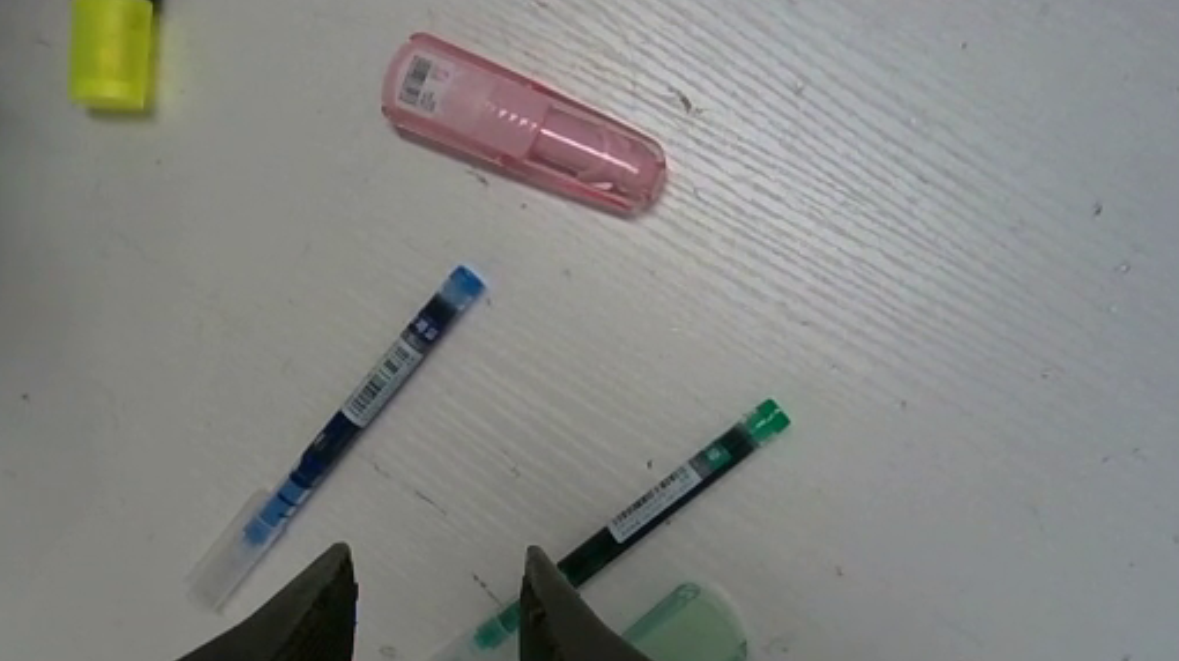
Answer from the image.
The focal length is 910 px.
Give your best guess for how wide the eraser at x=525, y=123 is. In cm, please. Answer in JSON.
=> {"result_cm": 2.6}
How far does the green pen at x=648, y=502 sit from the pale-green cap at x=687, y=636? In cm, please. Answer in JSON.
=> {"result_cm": 3.9}
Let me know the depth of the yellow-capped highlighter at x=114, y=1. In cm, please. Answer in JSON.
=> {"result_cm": 28.0}
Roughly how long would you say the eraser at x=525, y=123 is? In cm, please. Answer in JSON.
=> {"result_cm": 8.7}
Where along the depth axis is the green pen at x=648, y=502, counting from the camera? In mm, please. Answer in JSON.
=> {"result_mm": 260}
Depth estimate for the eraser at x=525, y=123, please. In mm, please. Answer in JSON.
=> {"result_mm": 253}
